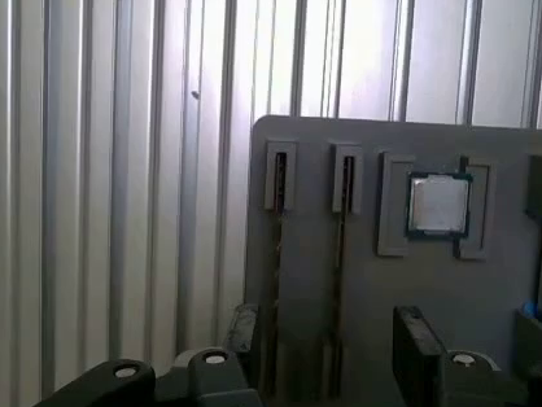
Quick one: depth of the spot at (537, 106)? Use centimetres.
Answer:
29 centimetres
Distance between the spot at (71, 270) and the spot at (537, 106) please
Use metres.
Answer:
0.29 metres
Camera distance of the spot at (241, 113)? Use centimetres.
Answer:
29 centimetres
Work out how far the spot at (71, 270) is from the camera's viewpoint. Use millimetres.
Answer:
306 millimetres
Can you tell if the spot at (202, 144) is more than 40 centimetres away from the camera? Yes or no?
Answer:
no
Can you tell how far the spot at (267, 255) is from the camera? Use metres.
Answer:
0.30 metres
